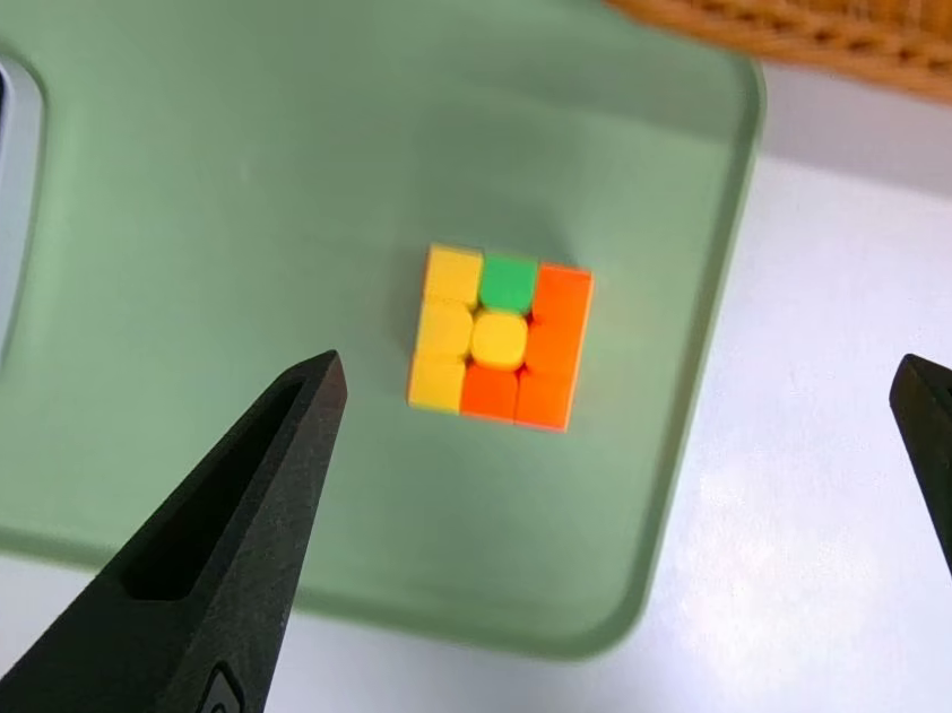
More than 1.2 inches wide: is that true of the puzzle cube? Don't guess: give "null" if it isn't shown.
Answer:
yep
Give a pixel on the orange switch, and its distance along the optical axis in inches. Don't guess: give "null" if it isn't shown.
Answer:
null
